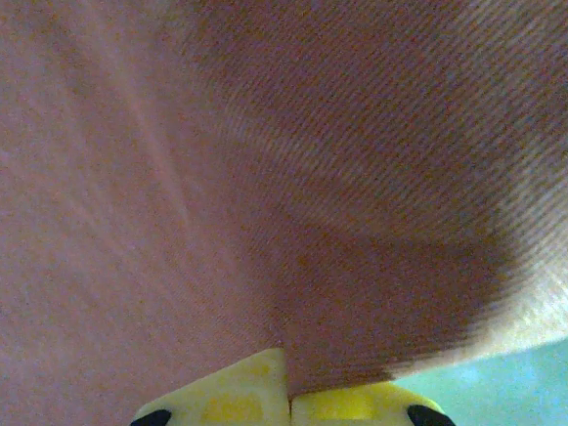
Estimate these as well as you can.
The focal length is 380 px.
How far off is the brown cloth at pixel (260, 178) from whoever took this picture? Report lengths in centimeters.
around 8.6 cm
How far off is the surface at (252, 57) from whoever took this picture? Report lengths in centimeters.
around 7.7 cm
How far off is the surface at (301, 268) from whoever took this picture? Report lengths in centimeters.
around 8.8 cm
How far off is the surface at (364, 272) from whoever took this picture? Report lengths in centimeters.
around 7.9 cm
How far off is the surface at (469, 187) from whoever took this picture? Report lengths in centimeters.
around 6.4 cm
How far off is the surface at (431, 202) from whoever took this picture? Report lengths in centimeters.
around 6.7 cm
